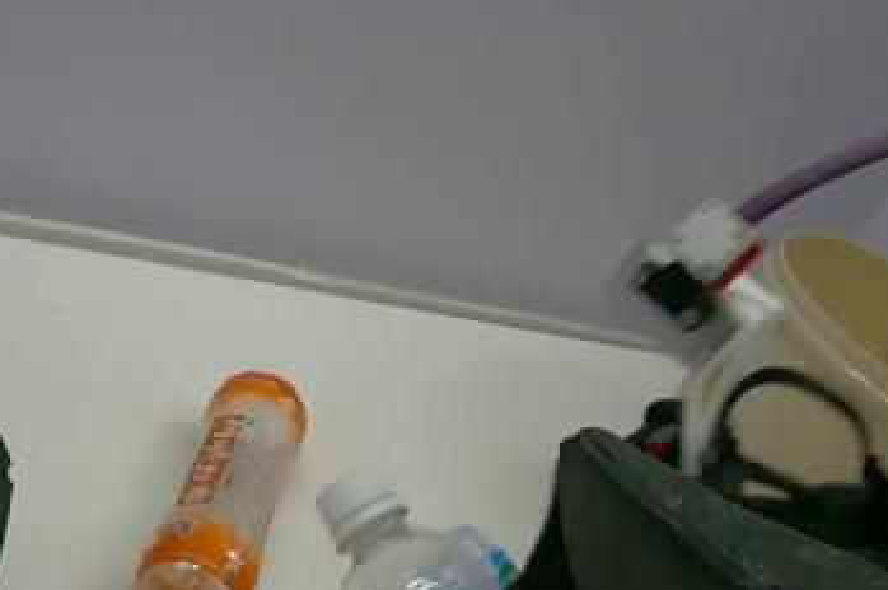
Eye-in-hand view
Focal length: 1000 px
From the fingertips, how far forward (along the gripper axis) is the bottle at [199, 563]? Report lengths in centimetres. 14.7 centimetres
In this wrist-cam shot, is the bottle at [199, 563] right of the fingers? no
